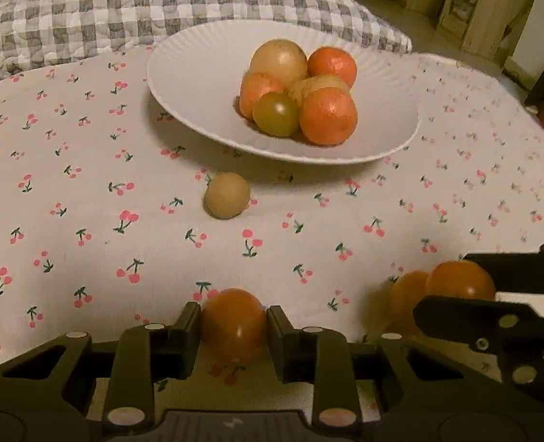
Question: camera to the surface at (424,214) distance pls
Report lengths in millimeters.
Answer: 253 millimeters or so.

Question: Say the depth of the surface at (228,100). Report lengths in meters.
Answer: I'd estimate 0.269 meters.

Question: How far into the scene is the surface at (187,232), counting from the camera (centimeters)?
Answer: Around 20.9 centimeters.

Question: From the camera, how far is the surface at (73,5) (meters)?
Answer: 0.288 meters or so.

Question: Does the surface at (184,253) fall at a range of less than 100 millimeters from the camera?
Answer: No.

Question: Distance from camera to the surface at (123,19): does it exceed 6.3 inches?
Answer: Yes.

